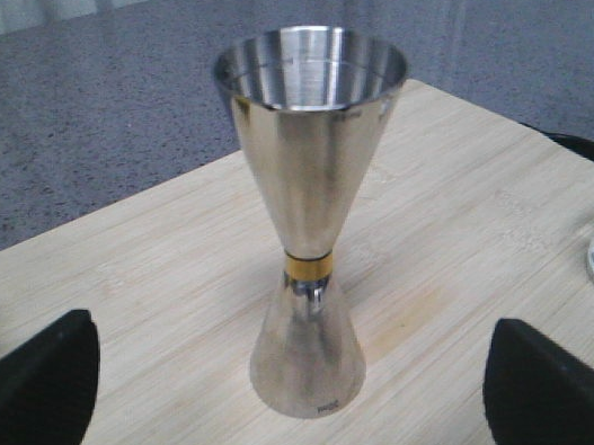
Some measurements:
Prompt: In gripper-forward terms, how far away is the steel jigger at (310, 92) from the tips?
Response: 5.1 centimetres

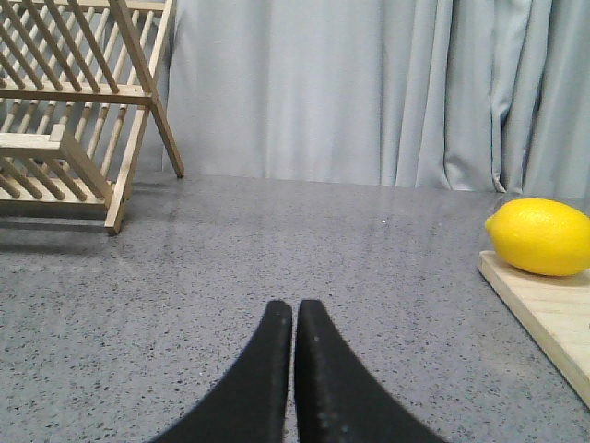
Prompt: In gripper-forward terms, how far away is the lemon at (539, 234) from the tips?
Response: 23.5 centimetres

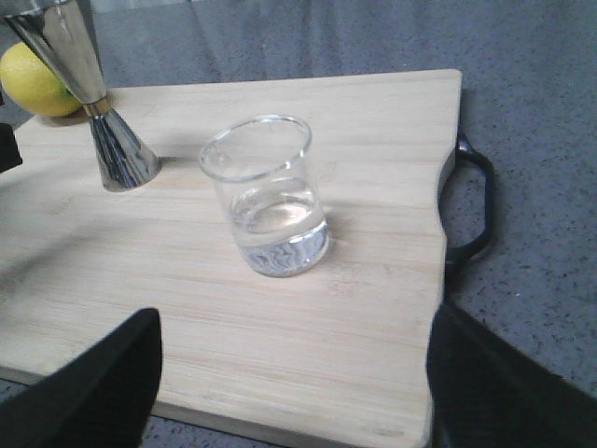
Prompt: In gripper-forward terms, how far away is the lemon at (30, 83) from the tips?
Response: 28.0 centimetres

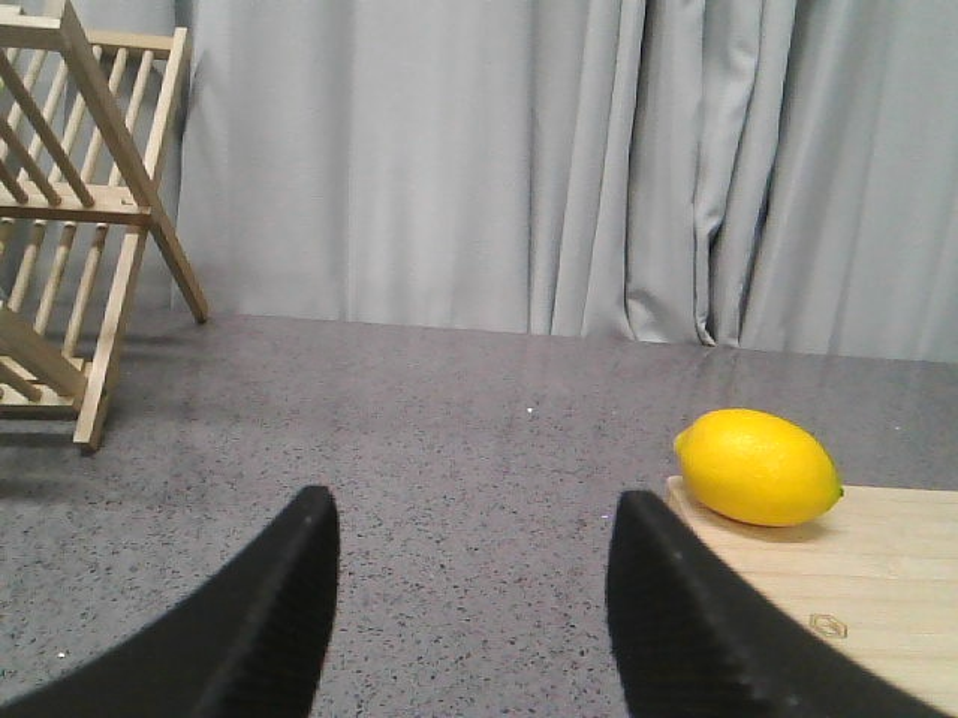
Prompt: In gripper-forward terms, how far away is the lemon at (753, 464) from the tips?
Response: 25.4 centimetres

